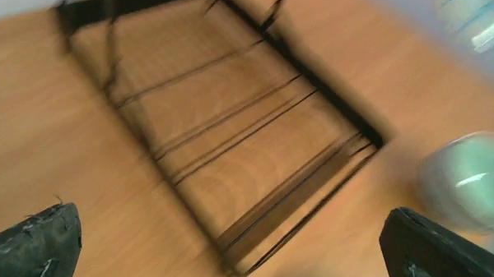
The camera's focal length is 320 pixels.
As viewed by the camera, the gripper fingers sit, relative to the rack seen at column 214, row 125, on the right.
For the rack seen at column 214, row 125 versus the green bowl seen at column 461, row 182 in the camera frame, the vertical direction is up.
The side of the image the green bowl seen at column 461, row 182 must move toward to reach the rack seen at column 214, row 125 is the left.
